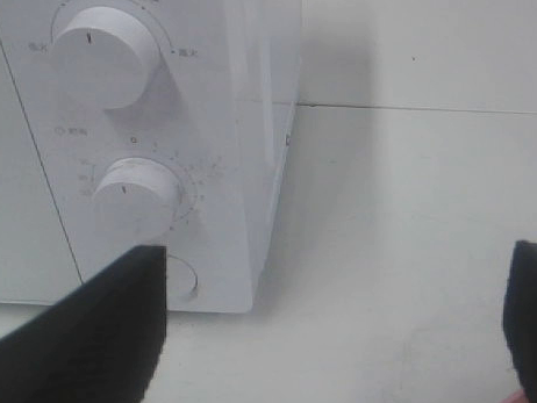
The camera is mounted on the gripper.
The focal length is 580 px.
Determine if the end effector, advanced 50 millimeters along its pointing direction, would still be short of the round button at (106, 55).
A) No
B) Yes
B) Yes

Tell me which way, left or right, the TCP should go for the round button at (106, 55).
A) right
B) left
B) left

How far is the round button at (106, 55) from the tool's pointing line, up or down, in the wrist camera image?
A) 22 millimeters down
B) 22 millimeters up
B) 22 millimeters up

